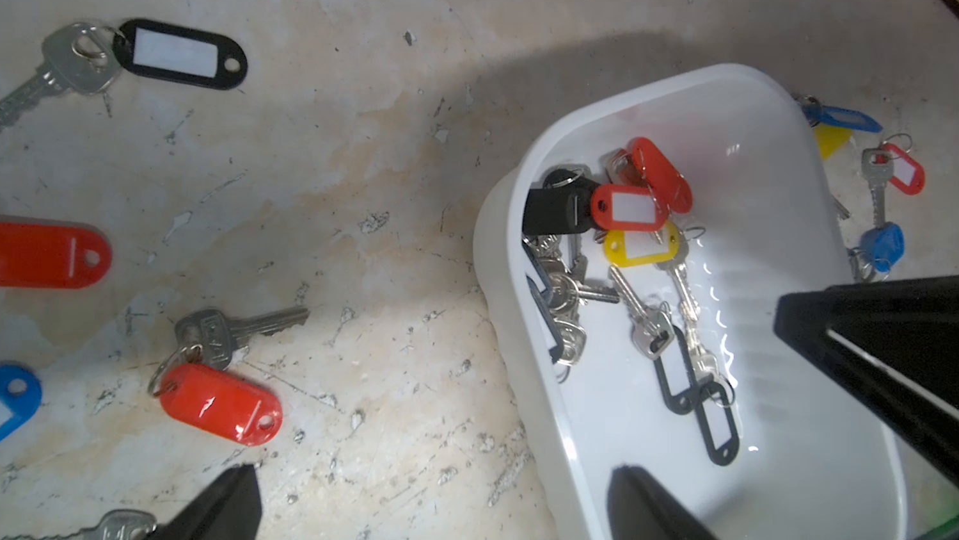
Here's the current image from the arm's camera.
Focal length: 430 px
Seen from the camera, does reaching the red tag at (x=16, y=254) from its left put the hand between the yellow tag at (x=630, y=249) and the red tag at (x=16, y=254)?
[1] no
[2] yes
1
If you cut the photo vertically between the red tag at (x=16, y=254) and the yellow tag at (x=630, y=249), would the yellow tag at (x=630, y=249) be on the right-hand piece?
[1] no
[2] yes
2
